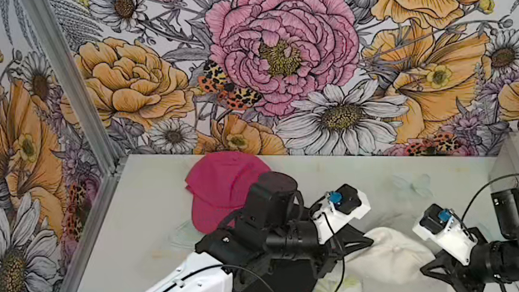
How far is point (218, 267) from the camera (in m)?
0.560
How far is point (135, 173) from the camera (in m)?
1.221
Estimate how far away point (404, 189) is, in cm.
118.3
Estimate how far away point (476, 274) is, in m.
0.648
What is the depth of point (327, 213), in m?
0.642
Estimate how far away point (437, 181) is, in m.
1.203
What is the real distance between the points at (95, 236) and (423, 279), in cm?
77.8
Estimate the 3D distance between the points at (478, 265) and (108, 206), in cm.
90.5
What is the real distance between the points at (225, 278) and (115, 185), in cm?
77.4
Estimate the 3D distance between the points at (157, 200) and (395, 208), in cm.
60.0
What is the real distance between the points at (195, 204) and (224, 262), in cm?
61.1
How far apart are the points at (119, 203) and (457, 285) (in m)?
0.866
